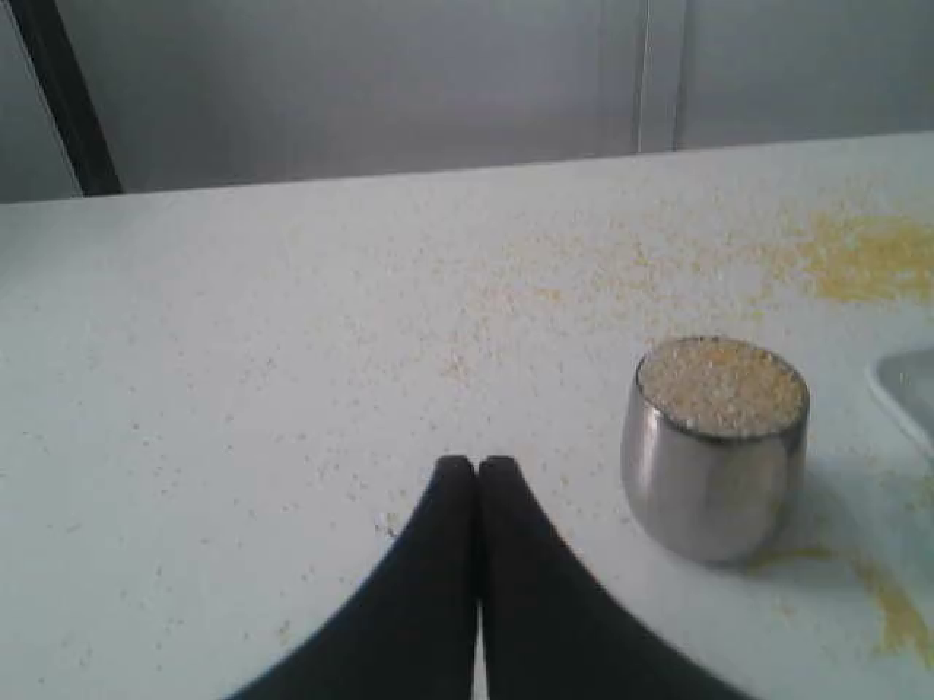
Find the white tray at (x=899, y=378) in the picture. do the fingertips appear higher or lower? Lower
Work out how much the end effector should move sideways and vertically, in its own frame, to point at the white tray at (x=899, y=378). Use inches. 9.2 inches to the right / 3.8 inches down
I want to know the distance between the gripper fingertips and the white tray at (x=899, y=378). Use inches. 14.1 inches
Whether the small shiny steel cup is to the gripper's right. Yes
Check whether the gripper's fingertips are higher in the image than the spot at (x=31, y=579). Yes
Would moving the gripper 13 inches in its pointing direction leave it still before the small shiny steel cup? No
